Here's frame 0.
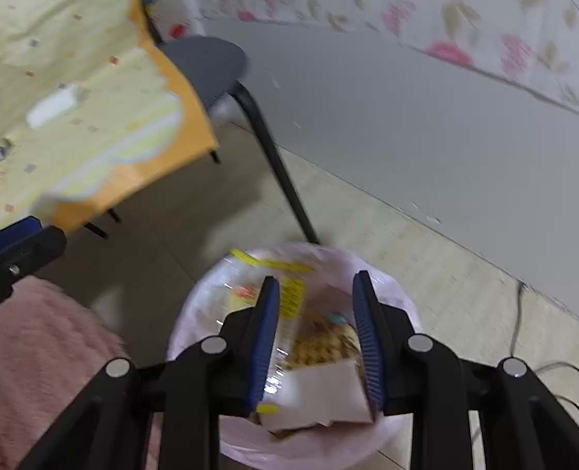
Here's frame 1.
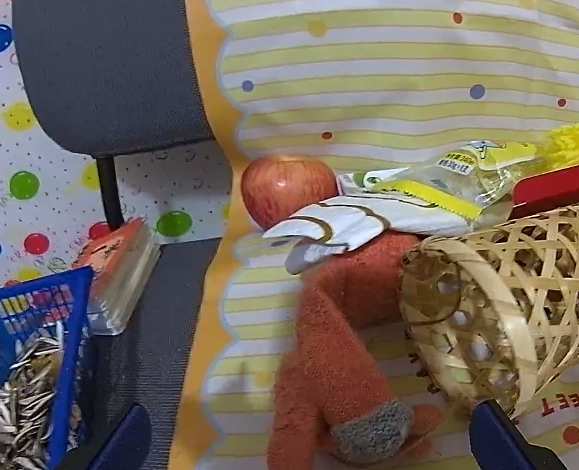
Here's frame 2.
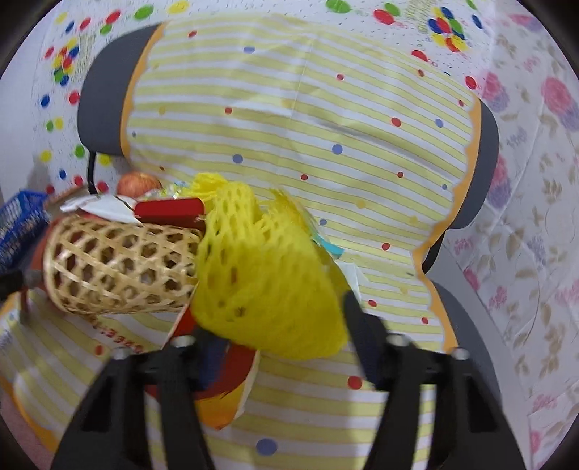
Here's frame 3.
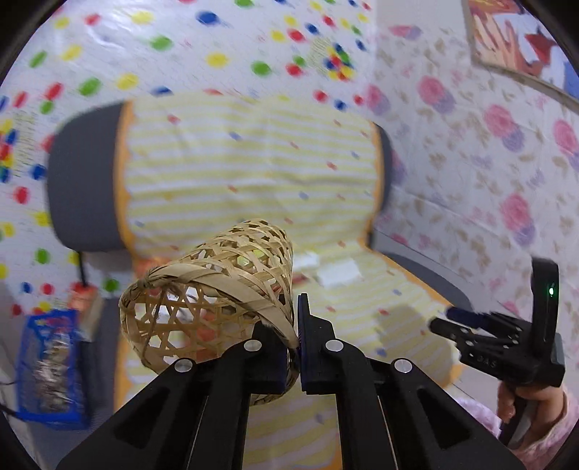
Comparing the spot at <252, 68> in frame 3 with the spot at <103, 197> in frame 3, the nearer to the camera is the spot at <103, 197> in frame 3.
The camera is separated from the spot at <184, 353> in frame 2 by 0.070 m.
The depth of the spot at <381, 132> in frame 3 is 0.511 m.
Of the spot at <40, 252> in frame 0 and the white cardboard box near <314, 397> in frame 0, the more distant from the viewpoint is the white cardboard box near <314, 397> in frame 0.
